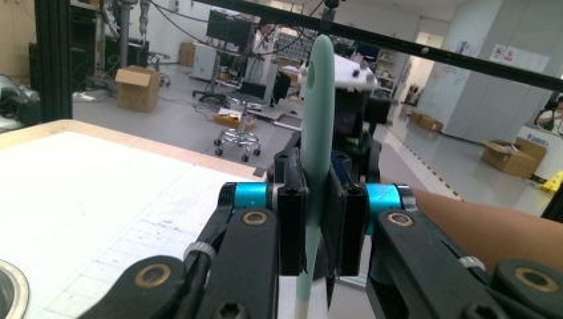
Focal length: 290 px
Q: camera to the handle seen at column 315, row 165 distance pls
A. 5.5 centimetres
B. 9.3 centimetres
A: B. 9.3 centimetres
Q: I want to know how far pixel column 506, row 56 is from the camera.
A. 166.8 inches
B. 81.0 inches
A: A. 166.8 inches
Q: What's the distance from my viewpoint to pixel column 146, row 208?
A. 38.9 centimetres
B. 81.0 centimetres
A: A. 38.9 centimetres
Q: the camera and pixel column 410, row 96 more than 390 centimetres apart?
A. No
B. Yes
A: B. Yes
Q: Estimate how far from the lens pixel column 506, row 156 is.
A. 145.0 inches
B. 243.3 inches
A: A. 145.0 inches
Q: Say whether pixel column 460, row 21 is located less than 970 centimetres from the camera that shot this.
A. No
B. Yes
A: B. Yes
